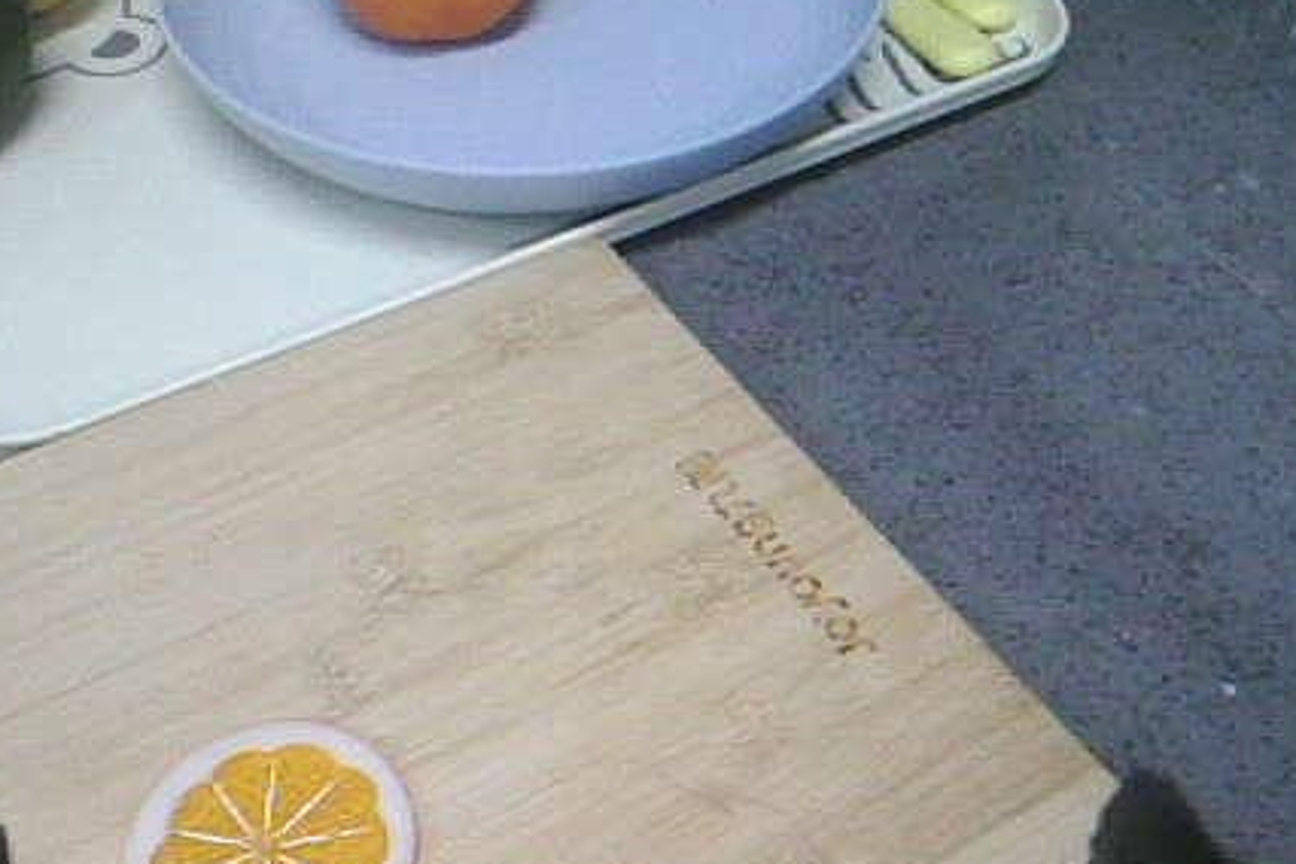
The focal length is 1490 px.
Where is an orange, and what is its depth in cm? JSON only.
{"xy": [275, 841], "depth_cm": 30.0}
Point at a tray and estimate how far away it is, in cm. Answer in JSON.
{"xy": [132, 250], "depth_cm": 43.6}
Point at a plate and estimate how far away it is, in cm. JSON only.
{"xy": [646, 74], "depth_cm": 48.8}
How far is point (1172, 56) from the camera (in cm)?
49.5
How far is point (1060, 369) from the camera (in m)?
0.405
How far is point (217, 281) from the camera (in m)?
0.427
